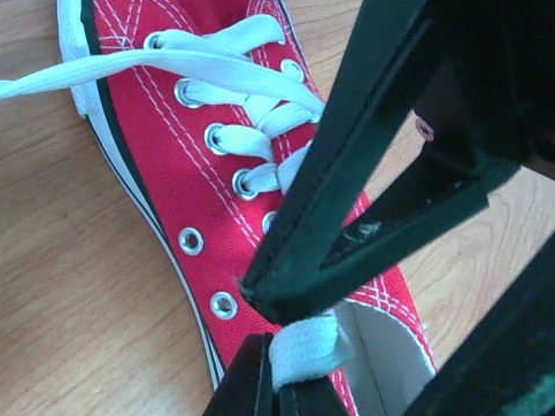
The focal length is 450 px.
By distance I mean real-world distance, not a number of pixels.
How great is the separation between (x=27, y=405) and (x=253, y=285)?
95mm

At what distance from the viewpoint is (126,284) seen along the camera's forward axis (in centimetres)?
15.4

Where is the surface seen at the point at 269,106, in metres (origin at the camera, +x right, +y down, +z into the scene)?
(-0.003, -0.033, 0.146)

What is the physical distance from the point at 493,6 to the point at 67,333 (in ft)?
0.473

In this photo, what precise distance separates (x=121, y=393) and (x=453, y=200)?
0.387ft

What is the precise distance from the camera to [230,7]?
154 mm

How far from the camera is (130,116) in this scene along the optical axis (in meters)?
0.132

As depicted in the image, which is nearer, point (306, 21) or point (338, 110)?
point (338, 110)

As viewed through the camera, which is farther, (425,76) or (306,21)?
(306,21)

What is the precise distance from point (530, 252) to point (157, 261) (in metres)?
0.250

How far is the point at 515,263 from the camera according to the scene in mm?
285

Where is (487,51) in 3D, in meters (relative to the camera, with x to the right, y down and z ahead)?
(0.041, -0.031, 0.088)

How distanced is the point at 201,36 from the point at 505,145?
9.6cm

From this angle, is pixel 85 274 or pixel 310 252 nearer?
pixel 310 252

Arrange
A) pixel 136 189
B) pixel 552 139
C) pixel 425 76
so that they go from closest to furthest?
pixel 425 76
pixel 552 139
pixel 136 189

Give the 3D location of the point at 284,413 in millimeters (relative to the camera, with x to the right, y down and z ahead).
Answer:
(1, 30, 66)

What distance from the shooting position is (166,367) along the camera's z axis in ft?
0.510

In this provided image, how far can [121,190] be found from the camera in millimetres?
161

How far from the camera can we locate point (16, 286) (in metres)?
0.136

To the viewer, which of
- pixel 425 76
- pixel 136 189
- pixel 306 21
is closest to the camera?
pixel 425 76

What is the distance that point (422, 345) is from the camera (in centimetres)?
13.7

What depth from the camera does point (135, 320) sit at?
15.3 cm

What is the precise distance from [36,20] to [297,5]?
0.127 metres
